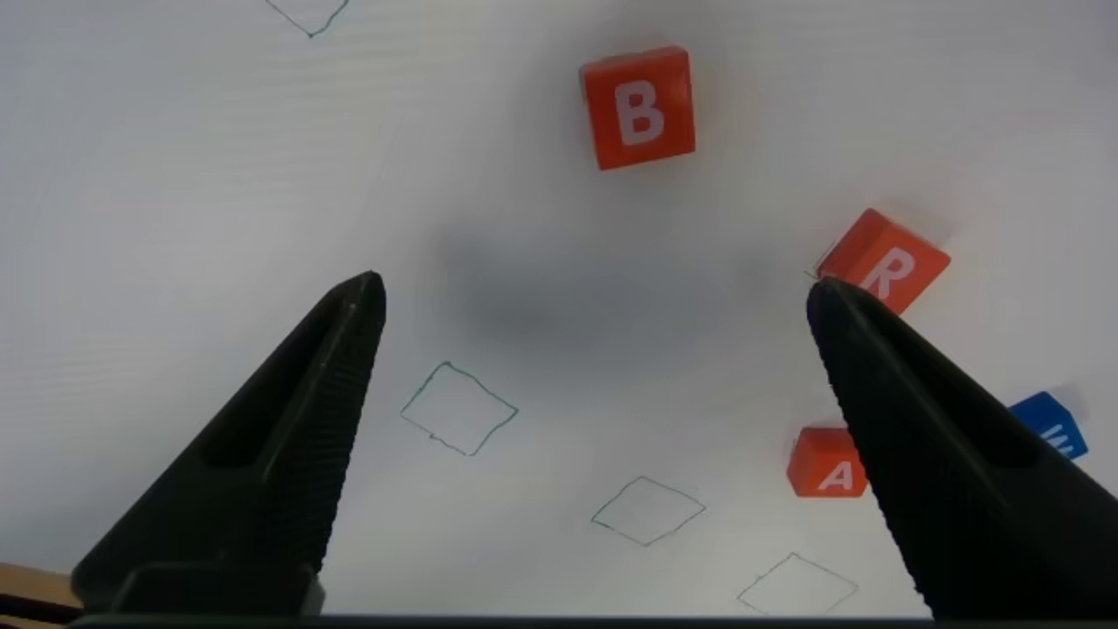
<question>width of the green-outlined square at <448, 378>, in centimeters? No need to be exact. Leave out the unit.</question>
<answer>4</answer>
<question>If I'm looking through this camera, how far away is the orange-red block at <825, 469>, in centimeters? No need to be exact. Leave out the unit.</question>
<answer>24</answer>
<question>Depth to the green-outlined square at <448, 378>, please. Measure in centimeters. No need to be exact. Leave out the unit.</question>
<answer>23</answer>
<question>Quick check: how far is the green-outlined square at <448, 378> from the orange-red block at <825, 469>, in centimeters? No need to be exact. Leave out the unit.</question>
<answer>16</answer>
